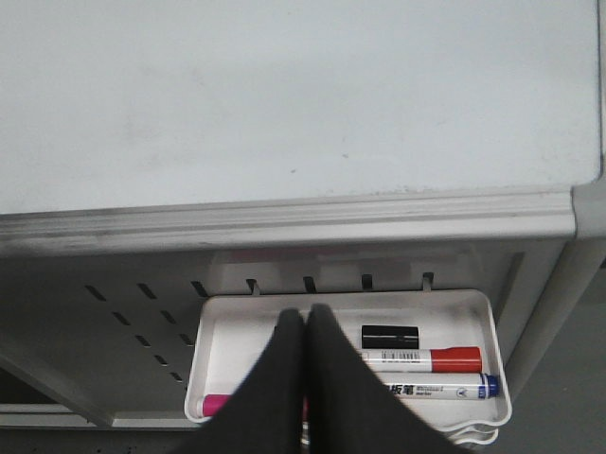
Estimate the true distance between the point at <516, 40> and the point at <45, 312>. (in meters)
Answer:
0.362 meters
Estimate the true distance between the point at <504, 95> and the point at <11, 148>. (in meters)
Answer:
0.206 meters
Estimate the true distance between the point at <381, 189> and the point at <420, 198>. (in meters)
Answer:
0.016 meters
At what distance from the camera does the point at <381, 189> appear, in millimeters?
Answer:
184 millimeters
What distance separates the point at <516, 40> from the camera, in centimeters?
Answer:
17.5 centimeters
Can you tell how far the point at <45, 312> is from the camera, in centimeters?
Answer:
35.9 centimeters
